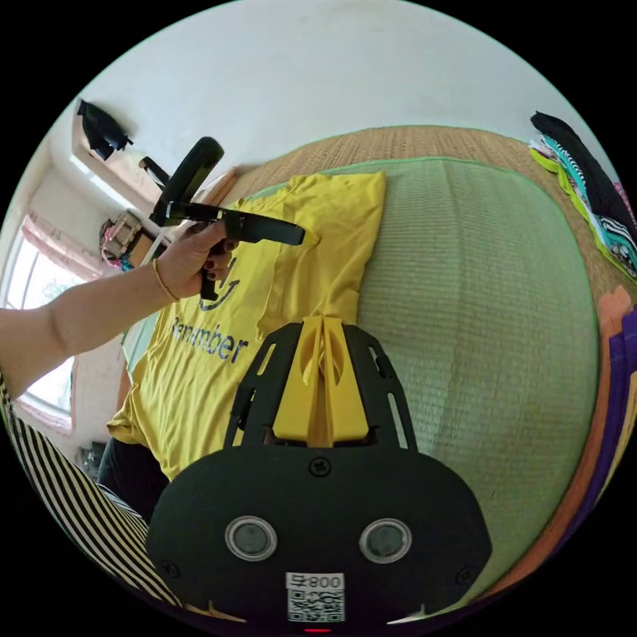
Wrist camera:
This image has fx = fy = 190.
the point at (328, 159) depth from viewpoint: 38.7 centimeters
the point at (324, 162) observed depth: 38.7 centimeters
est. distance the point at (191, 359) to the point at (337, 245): 33.1 centimeters
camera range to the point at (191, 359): 30.3 centimeters
